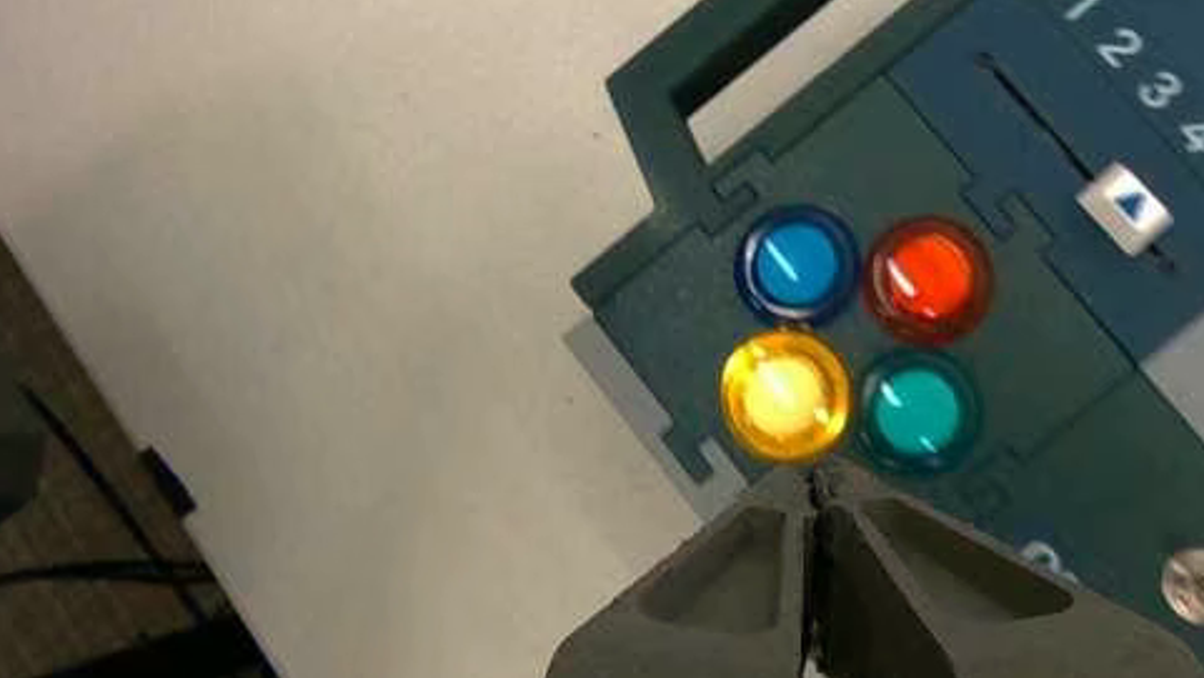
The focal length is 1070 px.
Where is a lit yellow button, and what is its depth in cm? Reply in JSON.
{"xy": [784, 396], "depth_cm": 27.0}
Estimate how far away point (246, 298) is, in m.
0.392
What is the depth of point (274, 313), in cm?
39.0
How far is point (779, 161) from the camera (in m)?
0.282
